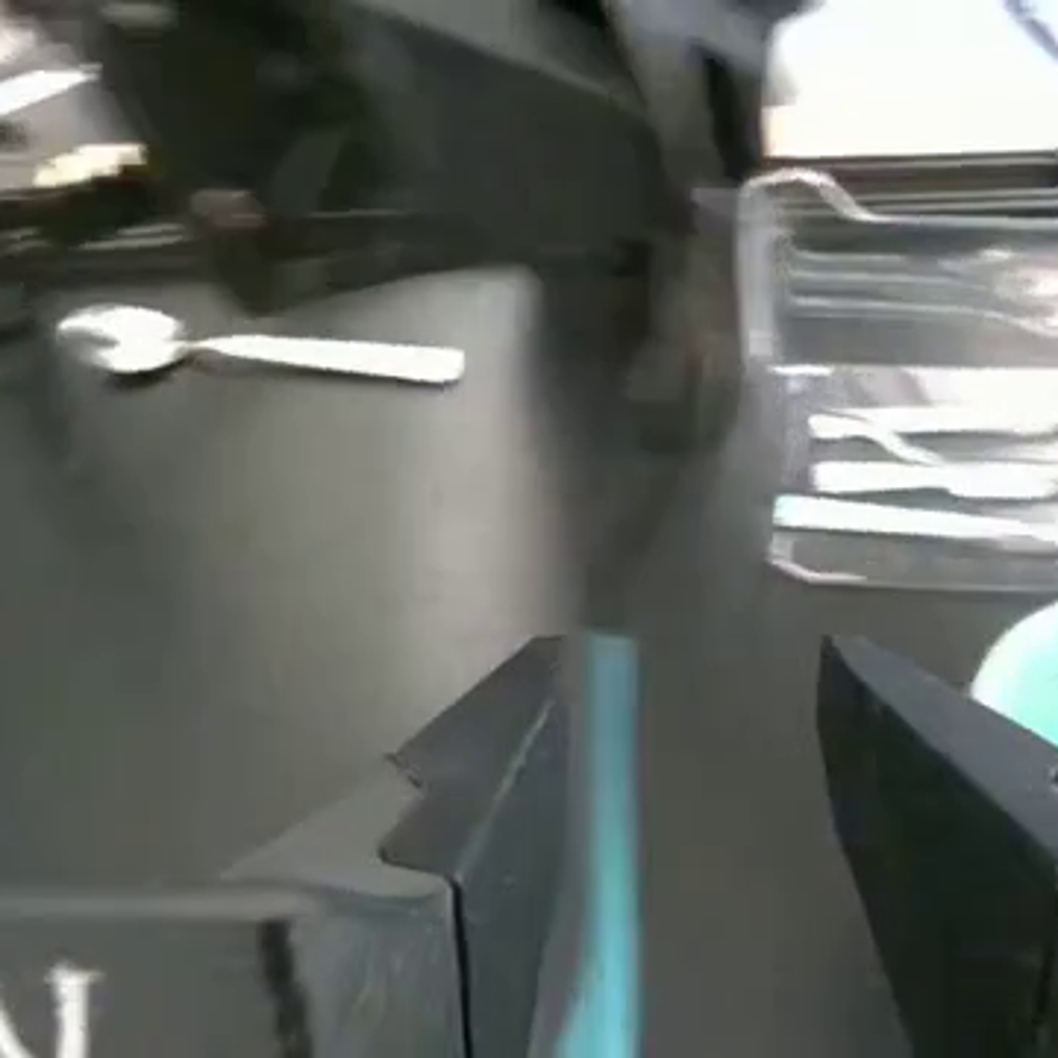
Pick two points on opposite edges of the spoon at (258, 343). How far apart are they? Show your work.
True span ≈ 21.6 cm
Edges: (62, 338), (459, 350)
Apparent span = √((459 - 62)² + (350 - 338)²) = 397 px
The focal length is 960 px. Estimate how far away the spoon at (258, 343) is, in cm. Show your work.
Distance from the camera = focal length · true span / apparent span = 960 · 21.6 / 397 = 52.2 cm
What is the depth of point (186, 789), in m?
0.345
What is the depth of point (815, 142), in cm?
65.1
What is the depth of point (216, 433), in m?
0.474
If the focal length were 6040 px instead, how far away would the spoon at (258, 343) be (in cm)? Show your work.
Distance from the camera = focal length · true span / apparent span = 6040 · 21.6 / 397 = 328.6 cm
